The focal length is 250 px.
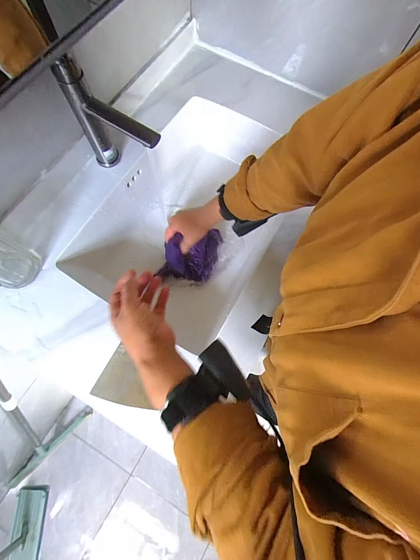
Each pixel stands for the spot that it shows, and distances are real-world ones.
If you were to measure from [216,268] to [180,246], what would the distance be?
0.100m

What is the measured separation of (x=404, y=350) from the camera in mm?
126

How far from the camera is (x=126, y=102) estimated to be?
1.788 feet

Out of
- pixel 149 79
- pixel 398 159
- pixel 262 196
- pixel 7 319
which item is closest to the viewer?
pixel 398 159

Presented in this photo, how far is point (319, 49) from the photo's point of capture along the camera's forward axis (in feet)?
1.708

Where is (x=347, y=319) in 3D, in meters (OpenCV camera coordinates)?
(0.086, 0.025, 0.160)

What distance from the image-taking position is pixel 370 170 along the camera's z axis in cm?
19.7

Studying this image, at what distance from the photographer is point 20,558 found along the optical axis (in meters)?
0.967

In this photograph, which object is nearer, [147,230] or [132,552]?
[147,230]

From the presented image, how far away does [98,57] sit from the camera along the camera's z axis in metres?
0.632

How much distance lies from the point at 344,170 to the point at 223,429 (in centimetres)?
26.5

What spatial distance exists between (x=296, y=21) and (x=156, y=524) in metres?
1.666

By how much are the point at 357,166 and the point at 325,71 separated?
0.480 metres

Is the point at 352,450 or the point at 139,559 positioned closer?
the point at 352,450

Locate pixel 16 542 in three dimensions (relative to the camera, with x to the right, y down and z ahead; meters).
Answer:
(-0.734, 0.995, 0.966)

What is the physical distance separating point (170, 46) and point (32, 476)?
5.012 feet

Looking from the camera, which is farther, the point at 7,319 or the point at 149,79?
the point at 149,79

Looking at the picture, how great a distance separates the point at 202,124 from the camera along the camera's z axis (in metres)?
0.618

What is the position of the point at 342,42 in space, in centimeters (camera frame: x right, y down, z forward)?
(25.3, -45.3, 48.7)

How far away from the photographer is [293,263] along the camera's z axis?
0.223 m

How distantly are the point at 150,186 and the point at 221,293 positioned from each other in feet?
0.999

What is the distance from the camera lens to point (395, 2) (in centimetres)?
41.8

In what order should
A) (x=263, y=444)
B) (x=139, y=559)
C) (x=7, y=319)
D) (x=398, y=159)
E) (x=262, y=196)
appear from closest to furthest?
(x=398, y=159) → (x=263, y=444) → (x=262, y=196) → (x=7, y=319) → (x=139, y=559)
